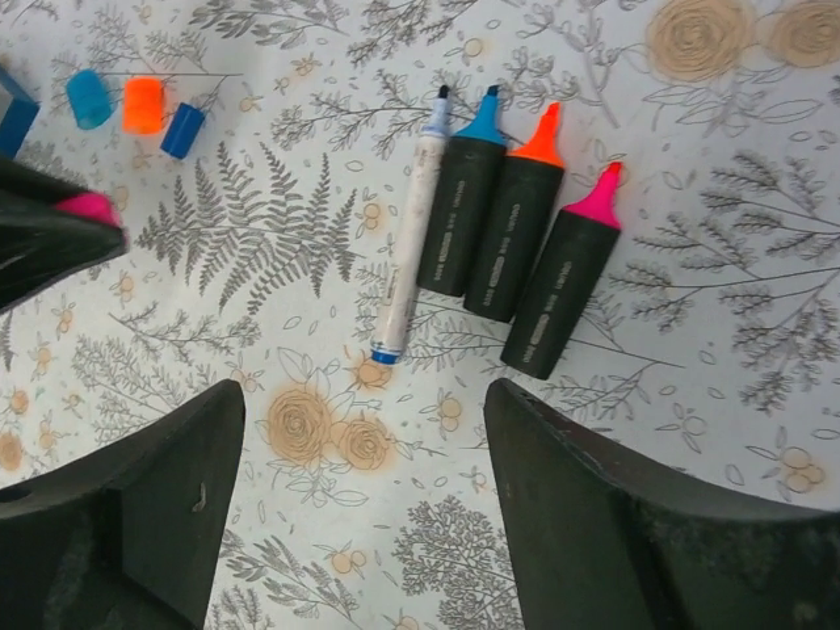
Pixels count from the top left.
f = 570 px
would the pink highlighter @ (587, 226) be more than 4cm across
(yes/no)
Answer: No
Do you know how wide the orange highlighter @ (533, 173) is? [centimetres]
Answer: 2.6cm
How far away does the orange highlighter @ (533, 173) sit from the point where this was shot? [centimetres]
Answer: 24.9cm
How far is the dark blue cap @ (188, 121) from me, looking through this camera? [centimetres]
Answer: 33.5cm
